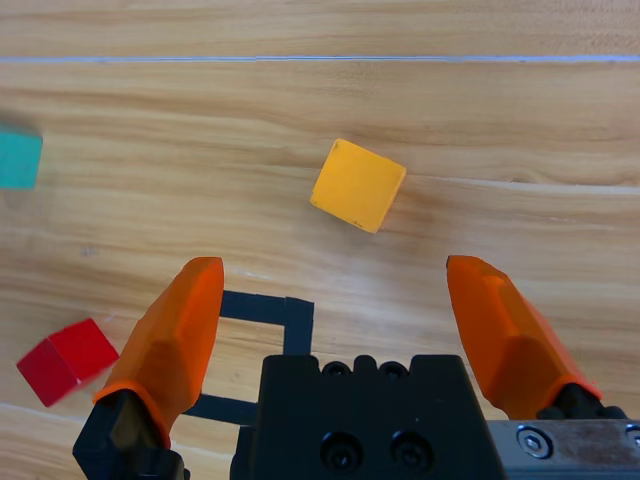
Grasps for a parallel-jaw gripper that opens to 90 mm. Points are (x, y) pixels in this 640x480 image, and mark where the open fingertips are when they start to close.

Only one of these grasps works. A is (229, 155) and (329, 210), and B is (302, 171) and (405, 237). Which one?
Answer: B

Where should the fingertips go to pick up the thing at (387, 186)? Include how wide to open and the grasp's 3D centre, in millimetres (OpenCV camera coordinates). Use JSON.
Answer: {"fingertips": [[315, 164], [411, 209]], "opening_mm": 64, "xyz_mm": [26, -37, 234]}

